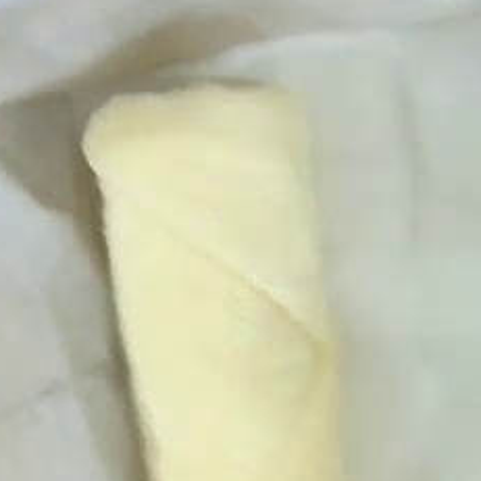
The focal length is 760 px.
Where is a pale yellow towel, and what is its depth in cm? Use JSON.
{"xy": [217, 350], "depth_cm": 25.2}
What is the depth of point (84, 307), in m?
0.29
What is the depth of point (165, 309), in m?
0.25
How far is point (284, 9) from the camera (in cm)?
22.5
